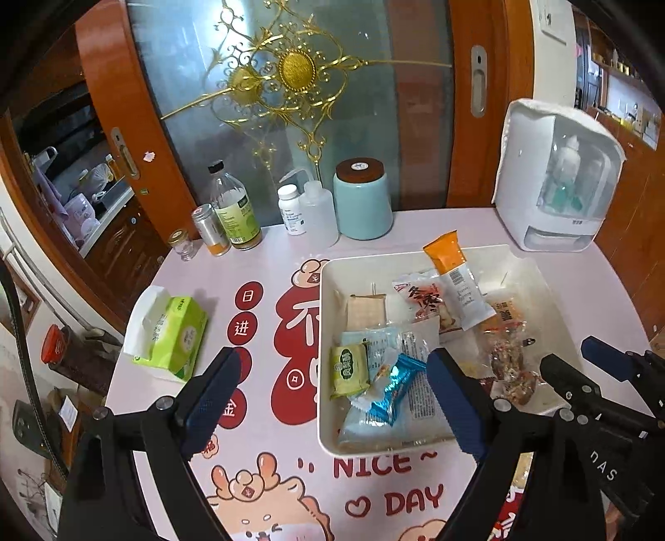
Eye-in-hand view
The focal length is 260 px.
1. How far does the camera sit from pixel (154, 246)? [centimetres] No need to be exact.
131cm.
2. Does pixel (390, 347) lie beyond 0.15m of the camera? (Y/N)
Y.
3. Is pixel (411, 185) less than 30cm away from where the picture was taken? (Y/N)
N.
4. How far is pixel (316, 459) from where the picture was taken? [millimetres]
257mm.
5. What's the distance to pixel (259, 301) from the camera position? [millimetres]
431mm.
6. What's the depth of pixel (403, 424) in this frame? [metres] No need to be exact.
0.22m.
